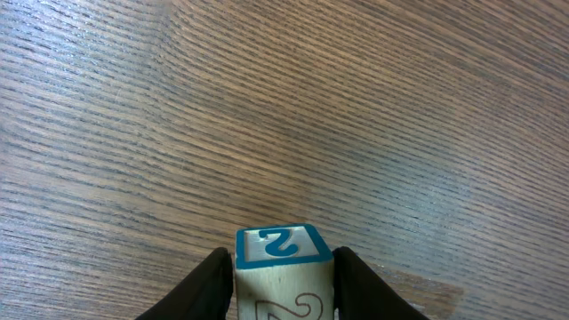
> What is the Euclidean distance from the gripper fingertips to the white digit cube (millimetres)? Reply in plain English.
13 millimeters.
